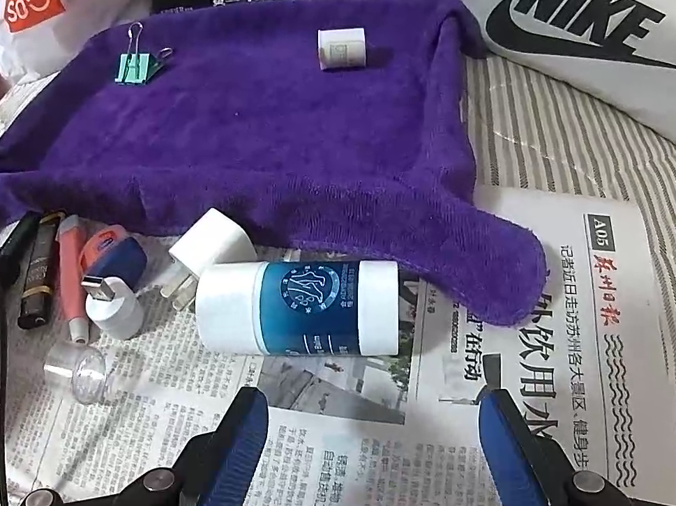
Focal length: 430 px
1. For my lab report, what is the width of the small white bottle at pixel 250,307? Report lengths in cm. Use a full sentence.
The small white bottle at pixel 250,307 measures 3.4 cm across.
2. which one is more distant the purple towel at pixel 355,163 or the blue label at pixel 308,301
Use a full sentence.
As for the purple towel at pixel 355,163 and the blue label at pixel 308,301, the farther away is the purple towel.
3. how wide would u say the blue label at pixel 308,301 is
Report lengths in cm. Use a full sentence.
The blue label at pixel 308,301 is roughly 3.4 cm across.
